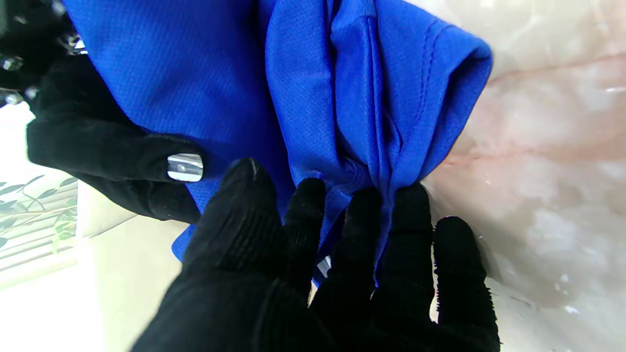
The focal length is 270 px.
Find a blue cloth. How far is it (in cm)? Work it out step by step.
Position in the image: (326, 87)
Edges: (89, 52), (452, 143)
Apparent span = sqrt((452 - 89)^2 + (143 - 52)^2) = 374 px
Actual span ≈ 15.1 cm
Distance = focal length * actual span / apparent span = 270 * 15.1 / 374 = 10.9 cm
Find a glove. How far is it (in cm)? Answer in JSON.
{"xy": [85, 141], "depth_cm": 12.4}
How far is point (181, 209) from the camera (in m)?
0.158
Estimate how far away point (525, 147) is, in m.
0.088
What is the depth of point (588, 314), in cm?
8.8
